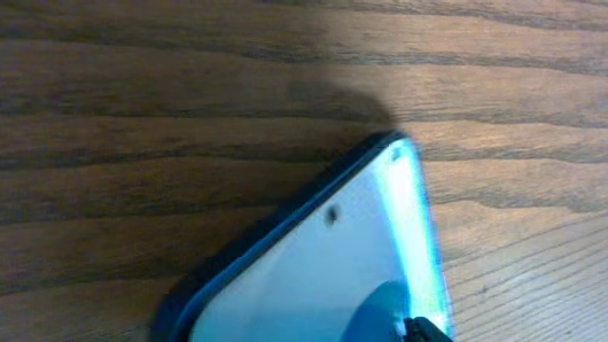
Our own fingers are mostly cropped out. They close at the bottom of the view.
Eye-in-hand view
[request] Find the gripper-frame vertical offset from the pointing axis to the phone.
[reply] 0.5 in up
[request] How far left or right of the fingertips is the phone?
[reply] 0.3 in left
